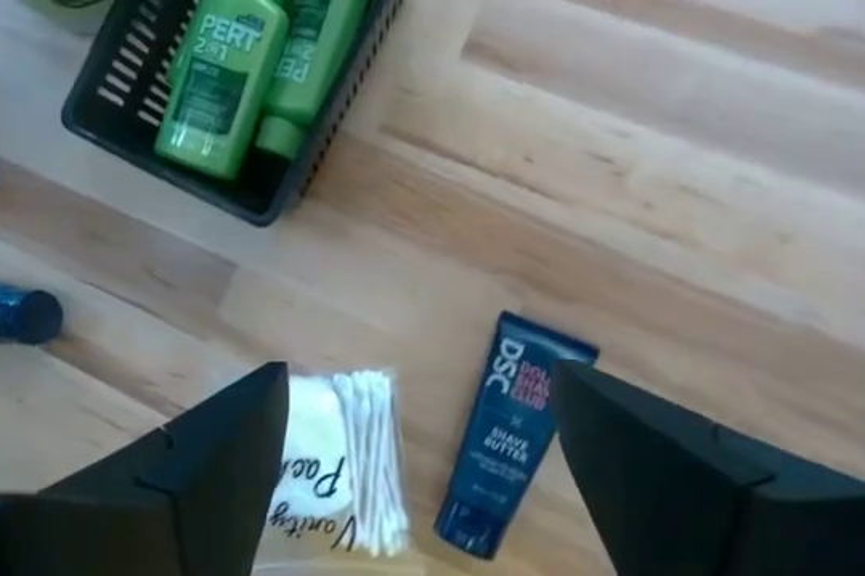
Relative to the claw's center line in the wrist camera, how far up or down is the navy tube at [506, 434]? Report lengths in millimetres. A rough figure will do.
down: 81 mm

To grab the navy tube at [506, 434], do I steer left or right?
right

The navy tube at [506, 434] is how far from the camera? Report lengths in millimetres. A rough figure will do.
223 mm

